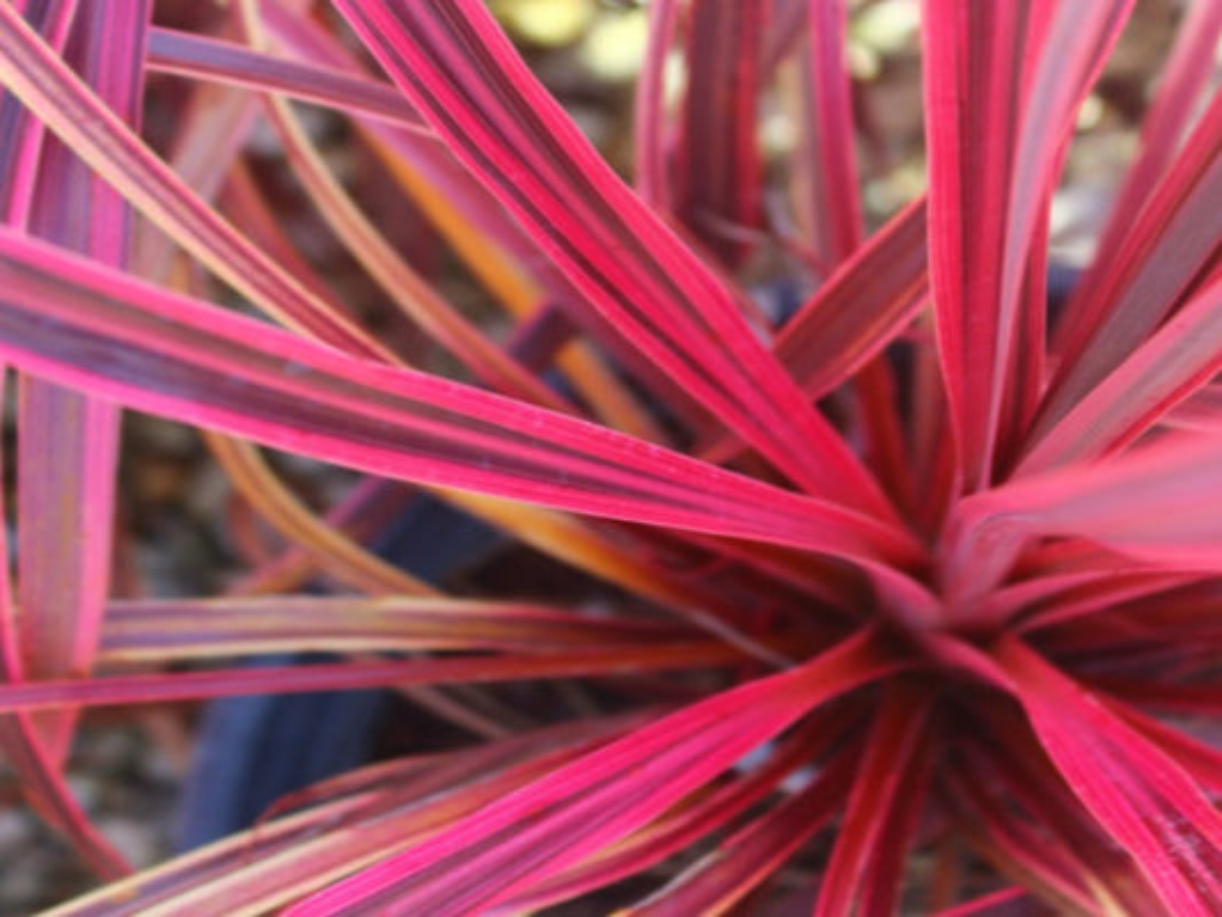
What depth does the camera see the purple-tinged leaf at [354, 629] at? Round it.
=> 75 centimetres
